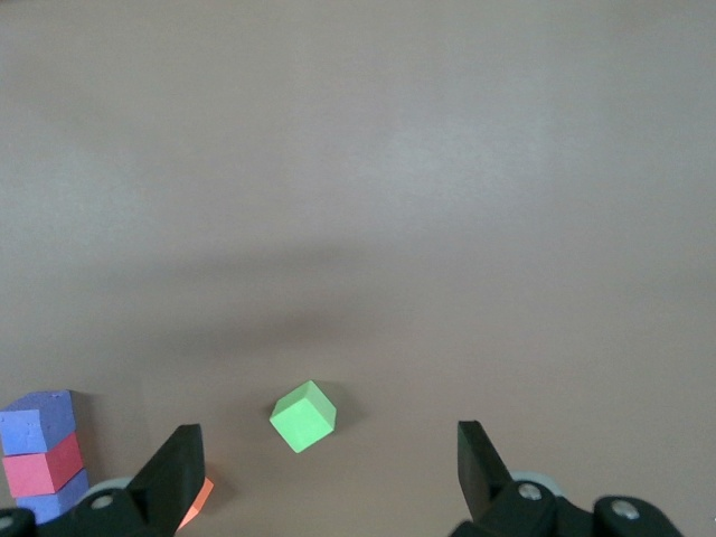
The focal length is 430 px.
> How far does the green cube near (304, 414) sit to either side of the jaws?
Left: 0.058 m.
> How far back from the lens is the green cube near (304, 414)?
0.558 m.
